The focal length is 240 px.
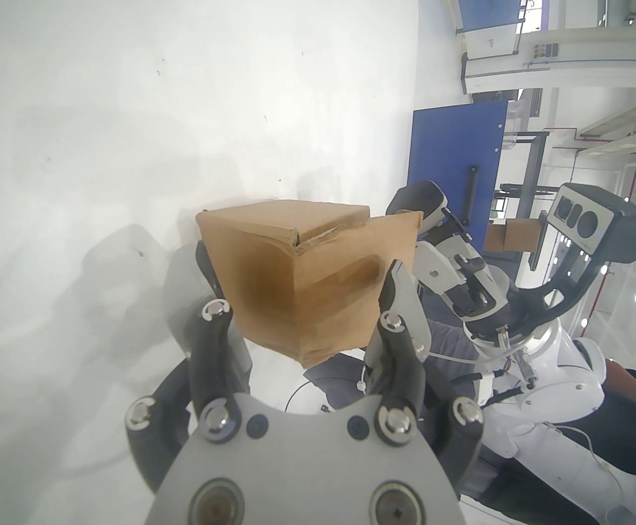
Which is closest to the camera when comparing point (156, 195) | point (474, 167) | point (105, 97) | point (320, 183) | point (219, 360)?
point (219, 360)

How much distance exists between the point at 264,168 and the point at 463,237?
196 millimetres

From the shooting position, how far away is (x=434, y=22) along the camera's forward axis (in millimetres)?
2901

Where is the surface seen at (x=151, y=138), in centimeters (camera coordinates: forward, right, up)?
(12.1, -8.3, 6.5)

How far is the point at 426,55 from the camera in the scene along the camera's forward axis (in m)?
2.85

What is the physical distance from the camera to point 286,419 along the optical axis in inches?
2.37

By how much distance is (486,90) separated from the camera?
4757 mm

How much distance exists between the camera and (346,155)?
297mm

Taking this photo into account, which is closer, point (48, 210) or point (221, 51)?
point (48, 210)

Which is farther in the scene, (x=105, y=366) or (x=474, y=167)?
(x=474, y=167)

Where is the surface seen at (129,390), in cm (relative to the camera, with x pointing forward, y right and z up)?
(13.2, -10.4, -7.4)

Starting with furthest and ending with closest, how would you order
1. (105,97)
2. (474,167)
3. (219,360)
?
1. (474,167)
2. (105,97)
3. (219,360)

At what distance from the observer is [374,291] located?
0.14 metres

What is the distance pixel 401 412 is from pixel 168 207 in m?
0.15

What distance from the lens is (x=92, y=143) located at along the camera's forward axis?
0.330 feet

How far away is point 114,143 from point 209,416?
0.13m

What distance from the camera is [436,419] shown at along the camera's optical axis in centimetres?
7.1

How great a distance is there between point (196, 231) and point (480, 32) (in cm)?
616.9

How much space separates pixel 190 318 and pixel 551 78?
698.5cm

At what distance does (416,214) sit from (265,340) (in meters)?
0.12

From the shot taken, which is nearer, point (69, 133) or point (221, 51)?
point (69, 133)

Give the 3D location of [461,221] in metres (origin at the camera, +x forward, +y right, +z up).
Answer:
(0.553, 0.361, 0.096)

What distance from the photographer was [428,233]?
243 mm
